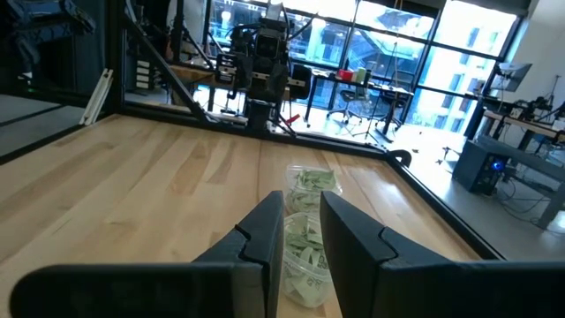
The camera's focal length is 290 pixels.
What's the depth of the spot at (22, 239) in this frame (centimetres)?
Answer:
around 29.4 centimetres
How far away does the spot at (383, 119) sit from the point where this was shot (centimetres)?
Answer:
around 423.8 centimetres
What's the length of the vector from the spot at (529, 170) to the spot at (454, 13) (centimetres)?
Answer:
around 231.4 centimetres
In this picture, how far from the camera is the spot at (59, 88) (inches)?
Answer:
around 29.0 inches
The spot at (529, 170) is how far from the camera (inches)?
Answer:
around 120.0 inches
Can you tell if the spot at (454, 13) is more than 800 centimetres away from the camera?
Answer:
no
